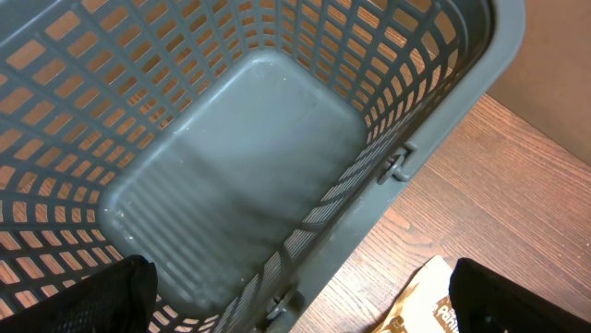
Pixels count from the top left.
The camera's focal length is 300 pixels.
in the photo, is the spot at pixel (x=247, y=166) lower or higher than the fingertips In the photo, the spot at pixel (x=247, y=166) appears higher than the fingertips.
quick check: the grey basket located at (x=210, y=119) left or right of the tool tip For the grey basket located at (x=210, y=119), it's left.
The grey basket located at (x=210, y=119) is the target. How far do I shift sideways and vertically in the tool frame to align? It's 13 centimeters left and 6 centimeters down.
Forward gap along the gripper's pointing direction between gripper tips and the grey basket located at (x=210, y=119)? 36 centimeters forward.
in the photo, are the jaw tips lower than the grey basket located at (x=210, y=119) Yes.
